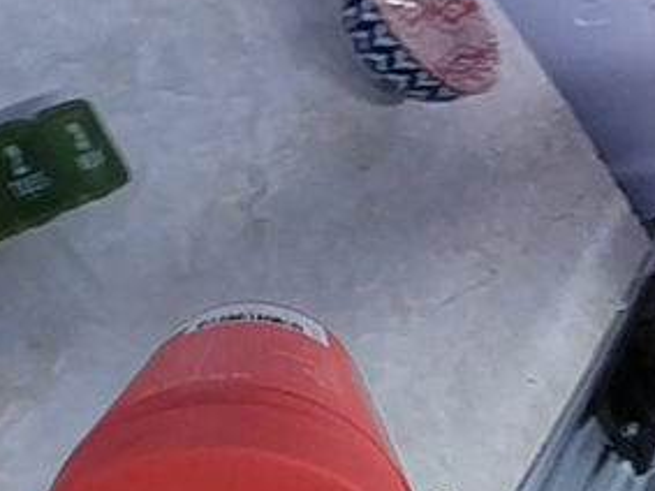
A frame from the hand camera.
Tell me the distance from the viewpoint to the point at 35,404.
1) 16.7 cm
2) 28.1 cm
2
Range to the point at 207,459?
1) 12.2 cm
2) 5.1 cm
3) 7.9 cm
3
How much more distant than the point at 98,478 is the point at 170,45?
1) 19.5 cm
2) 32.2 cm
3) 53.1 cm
2
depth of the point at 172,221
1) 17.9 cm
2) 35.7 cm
2
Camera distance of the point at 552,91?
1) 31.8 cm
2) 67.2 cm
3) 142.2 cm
2
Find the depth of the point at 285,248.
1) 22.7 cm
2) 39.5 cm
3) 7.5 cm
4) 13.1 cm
2
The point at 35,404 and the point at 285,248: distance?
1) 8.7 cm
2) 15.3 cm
2
